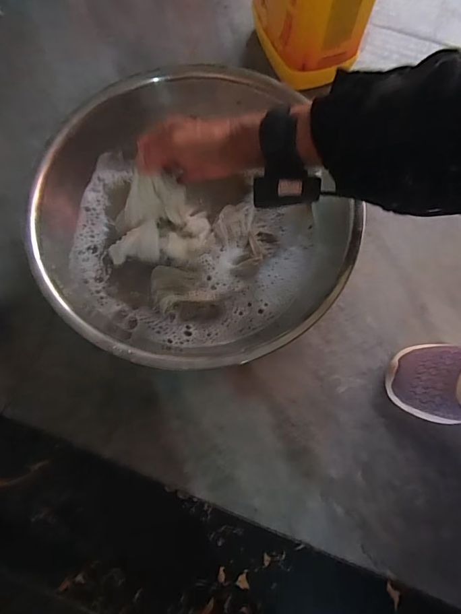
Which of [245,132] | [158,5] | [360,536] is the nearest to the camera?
[245,132]

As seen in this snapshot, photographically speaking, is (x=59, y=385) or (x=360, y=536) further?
(x=59, y=385)

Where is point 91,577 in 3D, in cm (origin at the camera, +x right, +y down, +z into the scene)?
(-16.0, 31.2, 44.7)

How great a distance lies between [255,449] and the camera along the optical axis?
0.485m

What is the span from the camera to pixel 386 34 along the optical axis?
68.7 centimetres

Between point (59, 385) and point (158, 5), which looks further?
point (158, 5)

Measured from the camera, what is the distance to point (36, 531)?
455mm

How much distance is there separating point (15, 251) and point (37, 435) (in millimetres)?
260

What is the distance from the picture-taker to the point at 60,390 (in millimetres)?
504

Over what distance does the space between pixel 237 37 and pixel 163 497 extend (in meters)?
0.718

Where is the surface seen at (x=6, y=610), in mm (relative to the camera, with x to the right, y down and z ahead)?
(-245, 333, 426)

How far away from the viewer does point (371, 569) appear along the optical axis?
1.483ft

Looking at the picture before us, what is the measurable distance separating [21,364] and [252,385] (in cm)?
30.6

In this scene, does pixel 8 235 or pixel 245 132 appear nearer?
pixel 245 132

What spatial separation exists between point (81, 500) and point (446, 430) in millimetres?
455

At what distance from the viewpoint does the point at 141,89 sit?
20.23 inches

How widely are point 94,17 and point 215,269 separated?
0.520 m

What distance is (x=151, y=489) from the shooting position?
1.542 ft

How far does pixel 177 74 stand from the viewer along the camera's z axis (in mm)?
512

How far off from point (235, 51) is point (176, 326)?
0.486m

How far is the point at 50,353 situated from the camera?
1.701ft

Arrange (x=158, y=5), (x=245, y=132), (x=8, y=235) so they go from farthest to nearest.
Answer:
(x=158, y=5)
(x=8, y=235)
(x=245, y=132)

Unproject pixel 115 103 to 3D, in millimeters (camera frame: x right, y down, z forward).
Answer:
(-150, -267, 509)
